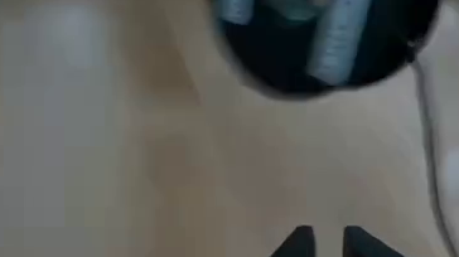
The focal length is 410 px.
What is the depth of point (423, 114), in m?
0.30
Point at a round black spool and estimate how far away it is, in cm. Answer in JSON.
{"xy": [270, 43], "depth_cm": 12.6}
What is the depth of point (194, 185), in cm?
22.6
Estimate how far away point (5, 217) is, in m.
0.20
